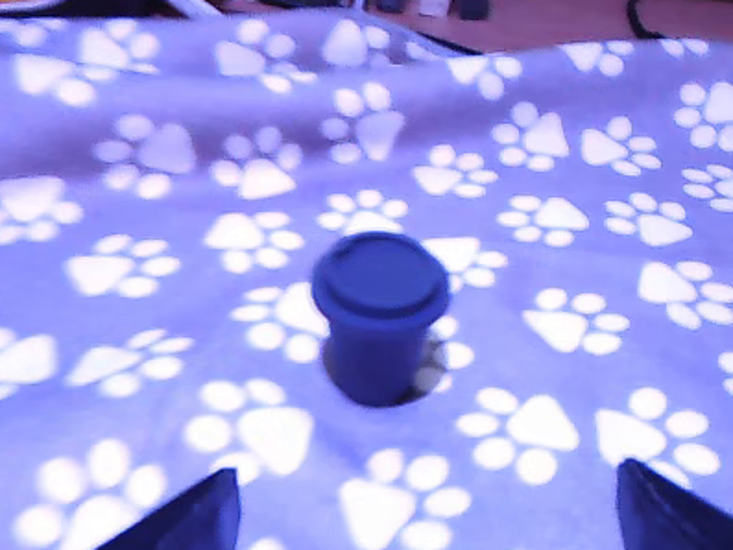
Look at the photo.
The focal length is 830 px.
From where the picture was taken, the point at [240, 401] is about 22 centimetres away.
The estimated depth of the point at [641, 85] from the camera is 35 centimetres.
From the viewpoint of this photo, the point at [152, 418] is 22 centimetres away.
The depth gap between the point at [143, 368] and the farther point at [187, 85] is 7 centimetres.
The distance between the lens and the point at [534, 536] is 20 centimetres.
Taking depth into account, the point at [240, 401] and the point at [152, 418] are 2 centimetres apart.
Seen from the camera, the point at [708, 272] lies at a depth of 28 centimetres.
